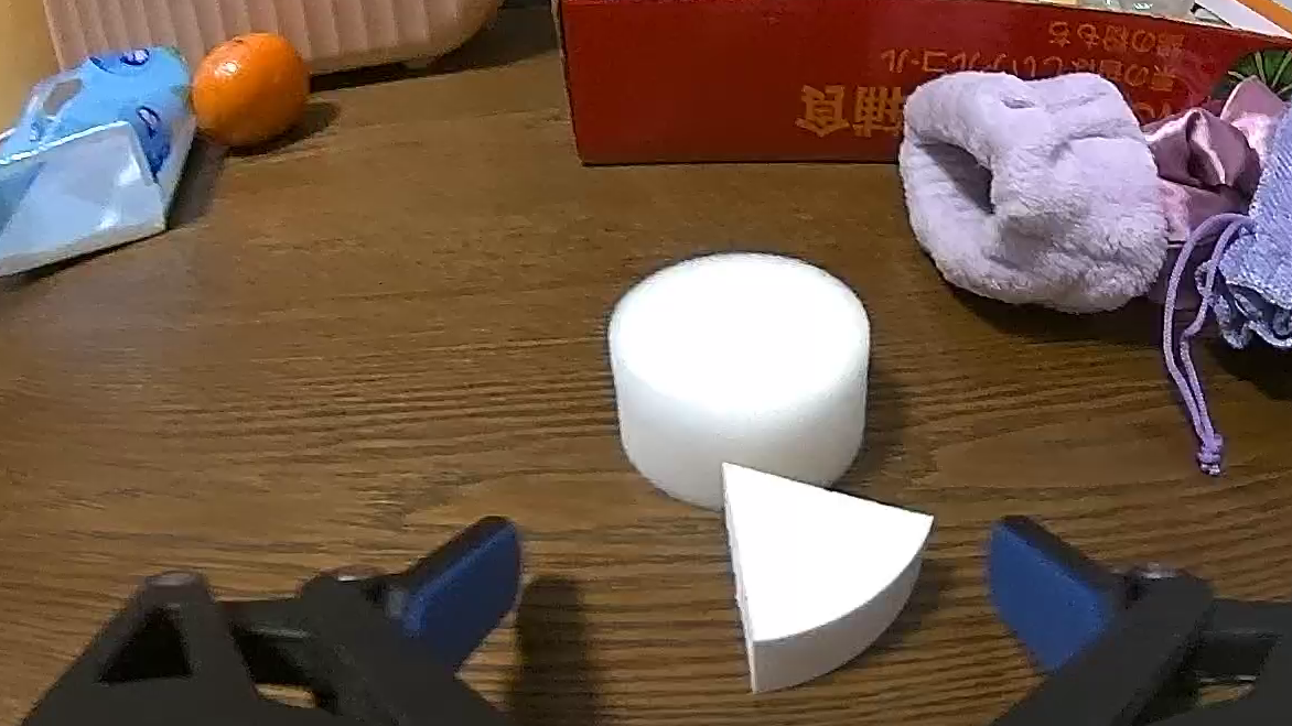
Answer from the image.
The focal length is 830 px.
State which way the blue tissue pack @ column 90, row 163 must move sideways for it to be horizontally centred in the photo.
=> Right.
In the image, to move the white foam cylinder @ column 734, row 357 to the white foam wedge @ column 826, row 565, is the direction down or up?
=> Down.
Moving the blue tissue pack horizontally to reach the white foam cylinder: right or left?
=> Right.
